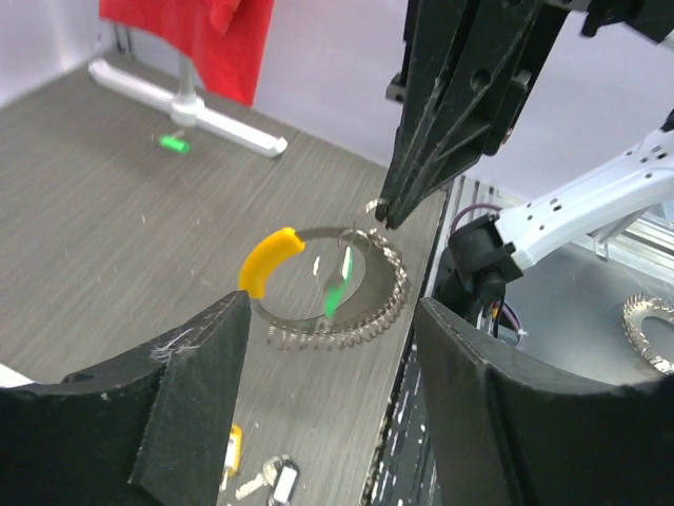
how far away is the surface at (571, 195) from the camera in this shot
[centimeters] No need to be exact. Just the number.
45
How far would I have to move to get from the surface at (331, 359) to the surface at (571, 195) in a straight line in centimeters? No need to be exact. Just the number.
33
Estimate the distance between the camera and the surface at (314, 291). [centimeters] No need to be exact. Just the number.
56
What depth would a depth sensor at the camera report for the surface at (312, 28) in centimeters? No need to be exact. Just the number.
69
